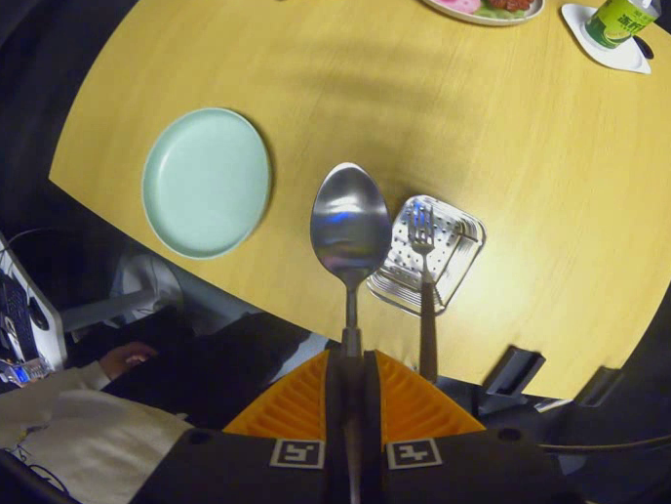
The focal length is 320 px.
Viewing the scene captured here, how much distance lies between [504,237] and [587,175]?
14.4 centimetres

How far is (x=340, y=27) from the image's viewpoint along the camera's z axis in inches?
13.09

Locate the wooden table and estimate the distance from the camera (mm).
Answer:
(485, 120), 306 mm

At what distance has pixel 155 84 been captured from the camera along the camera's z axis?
39.7 centimetres

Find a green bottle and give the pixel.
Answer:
(623, 13)

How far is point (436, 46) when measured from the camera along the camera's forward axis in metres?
0.31

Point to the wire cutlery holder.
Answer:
[446, 242]

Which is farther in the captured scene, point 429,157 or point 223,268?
point 223,268

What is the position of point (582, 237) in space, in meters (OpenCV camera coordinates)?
(0.288, -0.013, 0.293)

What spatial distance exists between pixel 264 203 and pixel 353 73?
21.5 cm

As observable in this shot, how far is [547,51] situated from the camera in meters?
0.27

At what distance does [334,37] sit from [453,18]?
17.0 centimetres

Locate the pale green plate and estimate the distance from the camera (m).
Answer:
[206, 181], 0.390 m

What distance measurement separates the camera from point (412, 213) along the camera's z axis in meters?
0.33

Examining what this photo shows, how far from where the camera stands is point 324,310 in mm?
382

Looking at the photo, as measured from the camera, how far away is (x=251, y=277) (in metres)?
0.40

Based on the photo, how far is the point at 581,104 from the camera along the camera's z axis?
0.27 metres

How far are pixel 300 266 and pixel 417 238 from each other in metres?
0.14

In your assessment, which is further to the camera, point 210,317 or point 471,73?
point 210,317

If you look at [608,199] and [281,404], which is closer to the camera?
[281,404]

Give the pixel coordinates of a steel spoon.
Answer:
(349, 226)

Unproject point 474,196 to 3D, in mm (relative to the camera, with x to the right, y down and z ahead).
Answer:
(151, -68, 321)
